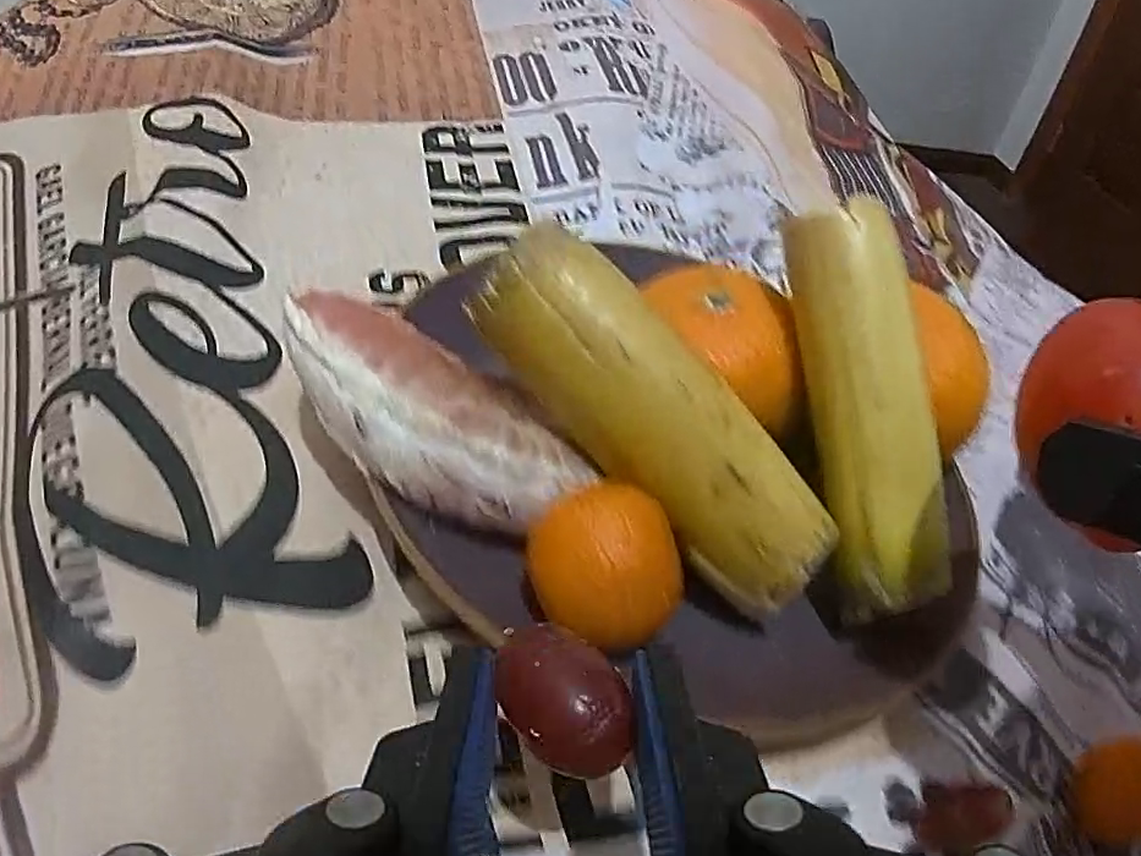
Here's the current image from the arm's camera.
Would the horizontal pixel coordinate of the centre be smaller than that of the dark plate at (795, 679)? Yes.
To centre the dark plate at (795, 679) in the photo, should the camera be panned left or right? Right.
